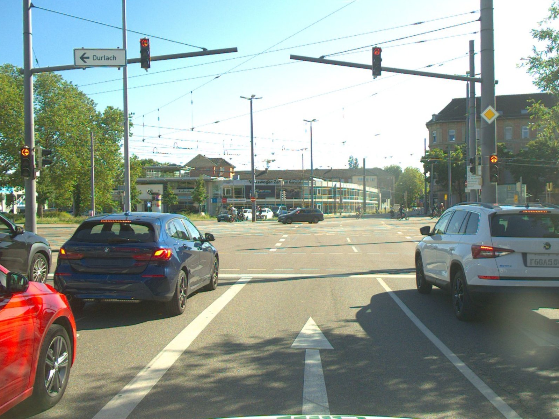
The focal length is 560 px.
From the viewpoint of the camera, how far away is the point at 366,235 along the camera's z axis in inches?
1257

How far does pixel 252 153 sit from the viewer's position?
6518 centimetres

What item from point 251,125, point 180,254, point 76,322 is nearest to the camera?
point 76,322

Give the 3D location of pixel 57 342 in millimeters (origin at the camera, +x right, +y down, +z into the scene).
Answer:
(-1707, 974, 4379)

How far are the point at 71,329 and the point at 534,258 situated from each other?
563cm

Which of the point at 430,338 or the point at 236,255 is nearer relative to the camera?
the point at 430,338

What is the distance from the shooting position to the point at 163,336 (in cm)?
723

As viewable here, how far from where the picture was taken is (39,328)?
13.1ft

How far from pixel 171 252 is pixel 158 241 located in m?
0.27

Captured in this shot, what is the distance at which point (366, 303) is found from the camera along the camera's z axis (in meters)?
9.49

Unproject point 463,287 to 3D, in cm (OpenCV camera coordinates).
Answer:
(254, 102, 775)

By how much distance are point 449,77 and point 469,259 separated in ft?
35.7

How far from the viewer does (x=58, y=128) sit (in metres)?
72.6

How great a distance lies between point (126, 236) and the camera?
27.5 ft

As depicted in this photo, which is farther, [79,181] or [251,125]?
[79,181]

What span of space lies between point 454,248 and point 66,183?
245 ft

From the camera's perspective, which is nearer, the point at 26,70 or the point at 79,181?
the point at 26,70

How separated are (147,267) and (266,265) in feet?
26.9

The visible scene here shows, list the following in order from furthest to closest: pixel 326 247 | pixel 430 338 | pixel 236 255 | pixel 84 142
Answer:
1. pixel 84 142
2. pixel 326 247
3. pixel 236 255
4. pixel 430 338

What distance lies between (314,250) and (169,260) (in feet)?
47.1

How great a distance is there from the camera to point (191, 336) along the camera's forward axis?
695 centimetres

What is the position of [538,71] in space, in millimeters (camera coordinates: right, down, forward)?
(4673, -2375, 10083)

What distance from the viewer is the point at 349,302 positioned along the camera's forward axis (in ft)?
31.6
